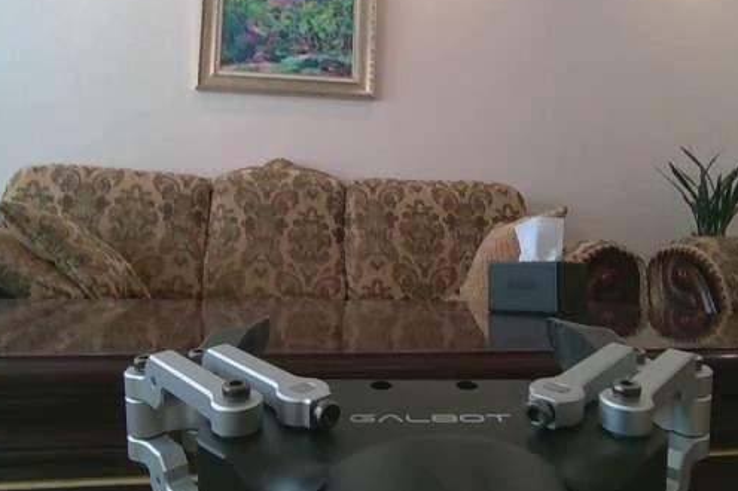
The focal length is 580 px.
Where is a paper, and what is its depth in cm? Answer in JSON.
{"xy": [542, 232], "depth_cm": 92.3}
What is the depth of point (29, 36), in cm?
243.6
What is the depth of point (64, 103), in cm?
242.6
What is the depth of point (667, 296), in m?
1.654
